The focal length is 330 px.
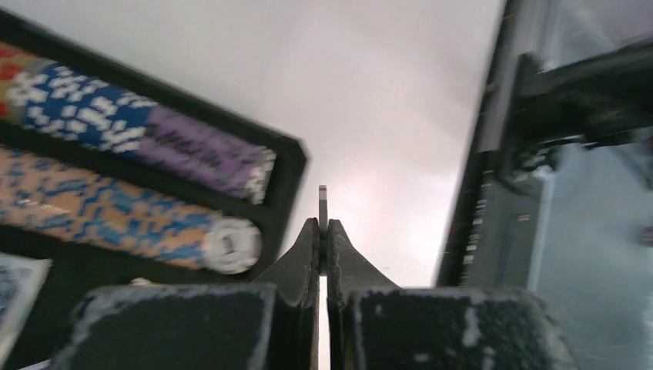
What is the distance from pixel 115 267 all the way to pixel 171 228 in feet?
0.127

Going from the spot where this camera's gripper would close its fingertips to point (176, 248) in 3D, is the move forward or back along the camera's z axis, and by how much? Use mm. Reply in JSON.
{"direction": "forward", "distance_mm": 41}

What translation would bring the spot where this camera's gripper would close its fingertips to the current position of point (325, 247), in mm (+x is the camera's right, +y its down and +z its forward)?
(1, 2, -40)

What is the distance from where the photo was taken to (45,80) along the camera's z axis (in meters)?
0.168

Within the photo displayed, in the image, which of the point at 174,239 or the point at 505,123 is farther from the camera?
the point at 505,123

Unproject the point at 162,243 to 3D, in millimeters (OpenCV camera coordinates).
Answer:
(-94, 32, 187)

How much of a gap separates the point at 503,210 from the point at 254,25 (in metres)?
0.362

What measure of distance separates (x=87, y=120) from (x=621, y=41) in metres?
0.817

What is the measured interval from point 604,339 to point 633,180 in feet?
0.956

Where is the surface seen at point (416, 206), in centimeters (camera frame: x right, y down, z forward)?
(9.7, 2.2, 36.2)

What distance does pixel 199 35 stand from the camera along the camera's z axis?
27.0cm

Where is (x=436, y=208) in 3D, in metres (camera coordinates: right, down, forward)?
(0.122, 0.025, 0.375)

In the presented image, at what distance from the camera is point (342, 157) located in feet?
1.061

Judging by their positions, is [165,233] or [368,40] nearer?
[165,233]

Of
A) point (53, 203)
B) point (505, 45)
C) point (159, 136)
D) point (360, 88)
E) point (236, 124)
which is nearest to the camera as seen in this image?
point (53, 203)

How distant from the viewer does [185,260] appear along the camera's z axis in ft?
0.642

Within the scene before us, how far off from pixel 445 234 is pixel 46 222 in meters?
0.350

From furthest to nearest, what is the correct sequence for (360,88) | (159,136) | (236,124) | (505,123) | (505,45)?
(505,45) → (505,123) → (360,88) → (236,124) → (159,136)

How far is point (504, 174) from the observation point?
41.7 cm

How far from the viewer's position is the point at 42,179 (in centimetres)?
16.5

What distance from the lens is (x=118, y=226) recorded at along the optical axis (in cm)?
17.7

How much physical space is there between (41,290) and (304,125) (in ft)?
0.714

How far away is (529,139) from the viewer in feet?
1.422

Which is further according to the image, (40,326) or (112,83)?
(112,83)

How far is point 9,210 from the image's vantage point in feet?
0.524

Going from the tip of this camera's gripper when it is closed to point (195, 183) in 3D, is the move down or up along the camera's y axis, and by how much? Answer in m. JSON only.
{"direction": "up", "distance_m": 0.020}

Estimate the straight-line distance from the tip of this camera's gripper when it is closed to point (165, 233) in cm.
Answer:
9.9
